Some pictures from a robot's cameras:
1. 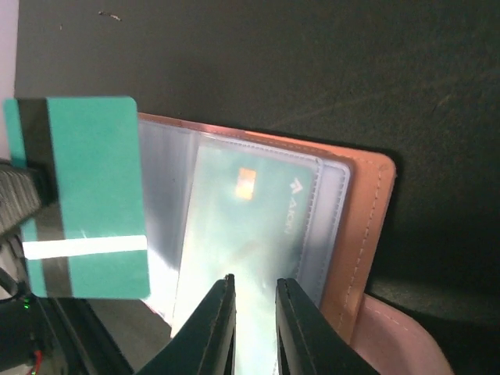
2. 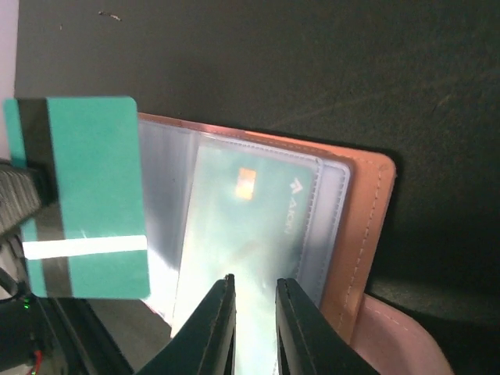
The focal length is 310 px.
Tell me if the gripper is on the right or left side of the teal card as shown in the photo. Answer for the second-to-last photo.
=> right
